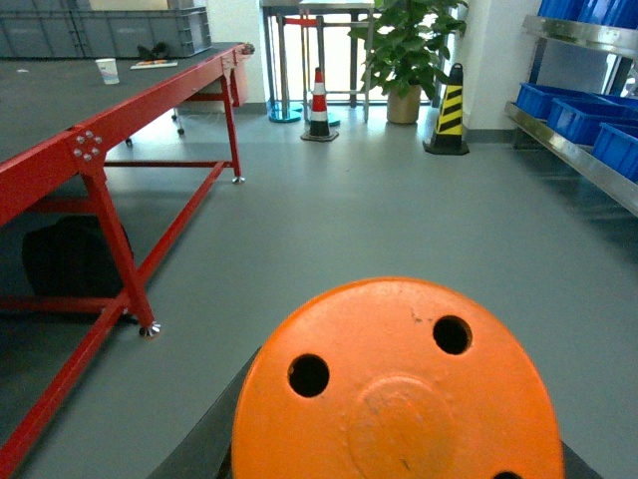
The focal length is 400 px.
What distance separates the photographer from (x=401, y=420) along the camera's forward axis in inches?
2.73

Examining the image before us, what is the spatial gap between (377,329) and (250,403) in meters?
0.028

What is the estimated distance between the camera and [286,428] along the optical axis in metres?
0.072

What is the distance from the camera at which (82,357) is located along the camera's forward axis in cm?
126.5

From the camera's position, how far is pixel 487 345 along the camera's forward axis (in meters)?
0.077

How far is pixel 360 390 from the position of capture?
7.3 centimetres

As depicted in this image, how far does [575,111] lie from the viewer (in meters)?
2.290

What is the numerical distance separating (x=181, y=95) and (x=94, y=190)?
77.6 centimetres

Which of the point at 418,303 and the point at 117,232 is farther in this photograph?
the point at 117,232

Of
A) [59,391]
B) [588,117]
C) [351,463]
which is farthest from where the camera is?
[588,117]

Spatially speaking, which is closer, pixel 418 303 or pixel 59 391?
pixel 418 303

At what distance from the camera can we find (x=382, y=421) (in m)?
0.070

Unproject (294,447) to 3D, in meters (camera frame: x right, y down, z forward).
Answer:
(-0.005, 0.035, 0.071)

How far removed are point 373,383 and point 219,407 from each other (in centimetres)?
3.5

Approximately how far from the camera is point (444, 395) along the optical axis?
0.238 ft

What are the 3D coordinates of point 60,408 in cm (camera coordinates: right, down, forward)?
(-84.9, 51.8, 127.9)

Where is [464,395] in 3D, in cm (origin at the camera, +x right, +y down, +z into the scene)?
(2.6, 2.7, 7.3)

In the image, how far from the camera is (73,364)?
1235 millimetres

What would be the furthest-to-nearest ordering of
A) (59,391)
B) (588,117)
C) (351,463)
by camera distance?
(588,117), (59,391), (351,463)

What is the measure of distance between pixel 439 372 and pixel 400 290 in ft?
0.055
